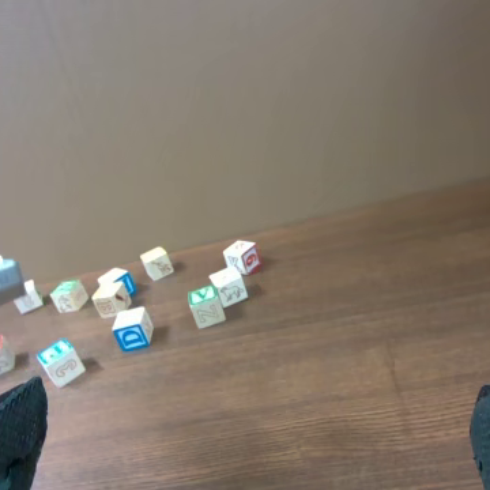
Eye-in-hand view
Operator: how far do I still have to push forward to be even with the white cube at 60,360
Answer in a sentence.
Robot: Looking down the gripper's axis, the fingertips are behind the white cube at 60,360 by 10.4 inches.
Operator: Tell me which way, left or right, the TCP should go for the white cube at 60,360. Answer in a sentence.
Robot: Compared with the jaws, the white cube at 60,360 is off to the left.
